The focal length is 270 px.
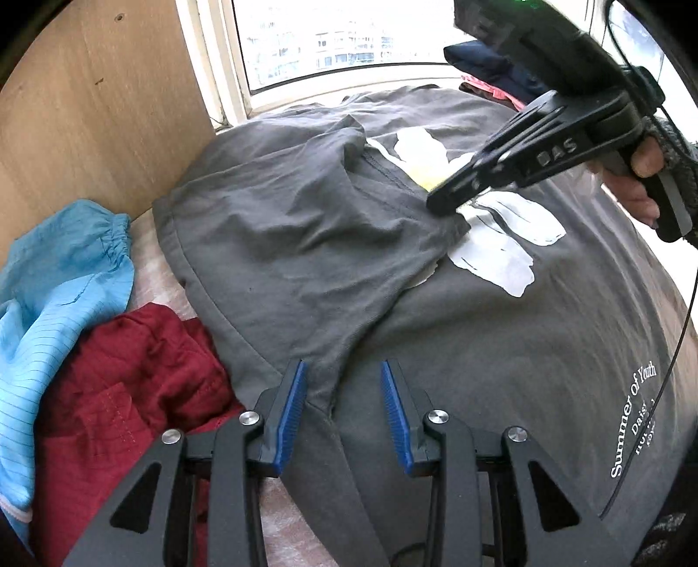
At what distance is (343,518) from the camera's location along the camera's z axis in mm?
87

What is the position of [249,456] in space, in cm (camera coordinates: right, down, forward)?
(-2.7, 4.4, 6.0)

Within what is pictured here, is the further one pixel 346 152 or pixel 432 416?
pixel 346 152

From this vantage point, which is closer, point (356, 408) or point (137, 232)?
point (356, 408)

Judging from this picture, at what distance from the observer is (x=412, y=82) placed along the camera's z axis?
0.323m

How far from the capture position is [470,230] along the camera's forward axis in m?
0.161

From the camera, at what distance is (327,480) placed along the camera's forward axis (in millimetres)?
96

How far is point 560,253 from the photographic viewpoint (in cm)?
15.4

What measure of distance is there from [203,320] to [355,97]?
30.9 cm

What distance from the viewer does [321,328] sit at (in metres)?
0.130

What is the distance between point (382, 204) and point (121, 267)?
195 mm

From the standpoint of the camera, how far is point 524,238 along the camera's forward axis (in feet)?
0.524

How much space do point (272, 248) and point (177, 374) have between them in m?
0.090

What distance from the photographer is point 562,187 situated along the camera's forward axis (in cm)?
19.1

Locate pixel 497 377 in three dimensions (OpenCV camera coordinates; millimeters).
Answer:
(76, 41, 116)

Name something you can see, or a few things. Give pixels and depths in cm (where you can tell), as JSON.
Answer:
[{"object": "window", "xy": [318, 39]}, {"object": "dark red garment", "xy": [131, 375]}, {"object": "light blue garment", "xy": [56, 278]}, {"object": "grey T-shirt", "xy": [457, 348], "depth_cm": 12.5}]

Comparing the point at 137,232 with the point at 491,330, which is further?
the point at 137,232

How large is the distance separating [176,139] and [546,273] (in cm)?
31.6
